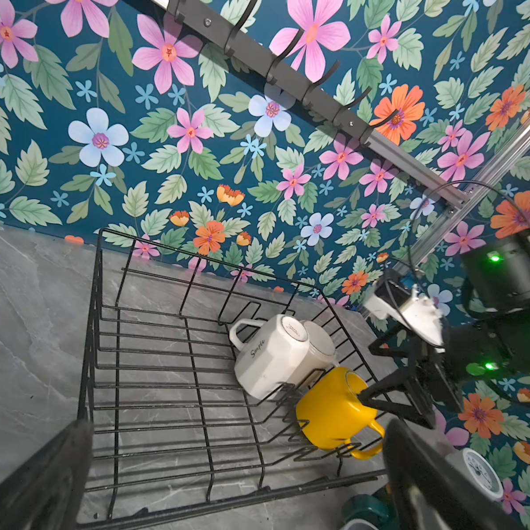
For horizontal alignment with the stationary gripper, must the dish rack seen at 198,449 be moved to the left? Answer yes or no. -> no
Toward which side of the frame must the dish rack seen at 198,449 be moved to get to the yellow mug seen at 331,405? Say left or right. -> right
